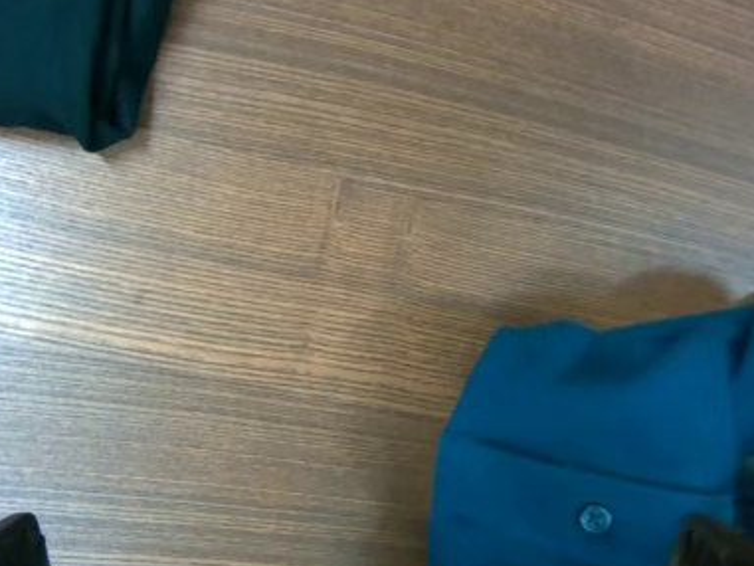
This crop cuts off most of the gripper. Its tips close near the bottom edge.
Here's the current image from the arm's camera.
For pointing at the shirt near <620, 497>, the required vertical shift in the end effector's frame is down.
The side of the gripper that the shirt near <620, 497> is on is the right.
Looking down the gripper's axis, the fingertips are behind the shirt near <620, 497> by 6 inches.
